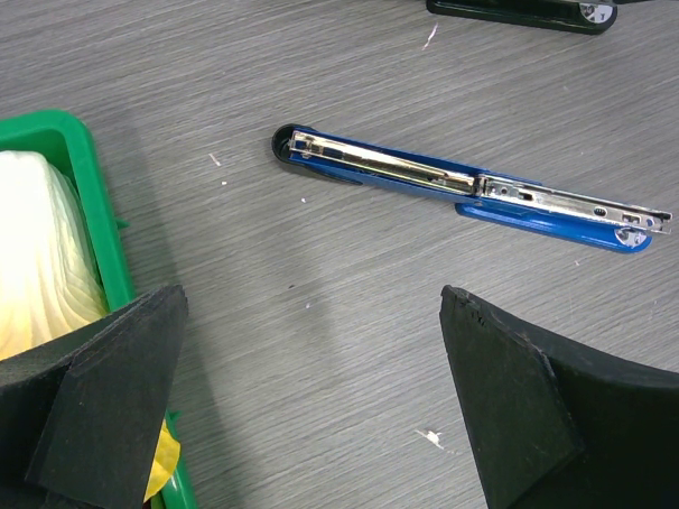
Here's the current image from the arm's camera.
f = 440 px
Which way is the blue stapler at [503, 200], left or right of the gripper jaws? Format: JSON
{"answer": "right"}
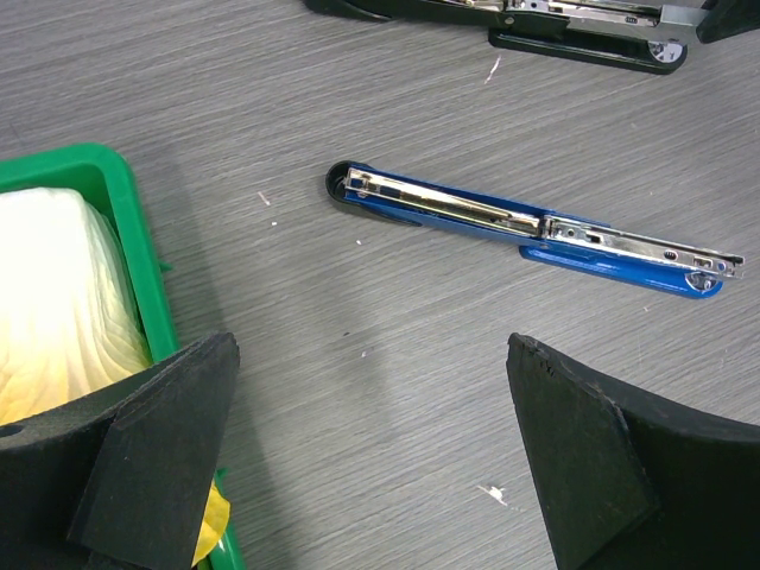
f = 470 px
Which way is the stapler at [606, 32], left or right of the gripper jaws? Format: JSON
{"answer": "right"}
